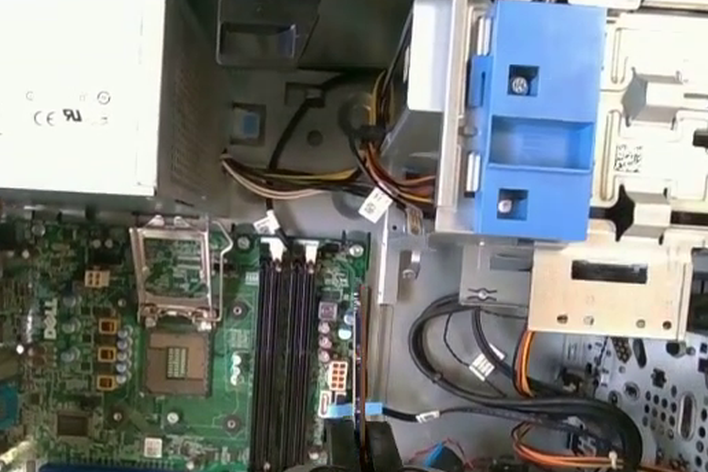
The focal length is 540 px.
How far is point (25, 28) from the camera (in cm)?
19.9
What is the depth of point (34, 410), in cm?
35.4
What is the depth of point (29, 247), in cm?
34.5
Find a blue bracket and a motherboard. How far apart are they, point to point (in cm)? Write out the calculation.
Blue bracket: at (533, 91), depth: about 19.2 cm
Motherboard: at (181, 345), depth: about 34.9 cm
Offset across the image: about 19.7 cm
Depth offset = 34.9 - 19.2 = 15.7 cm
Total distance = sqrt(offset across the image^2 + depth offset^2) = sqrt(19.7^2 + 15.7^2) = 25.2 cm
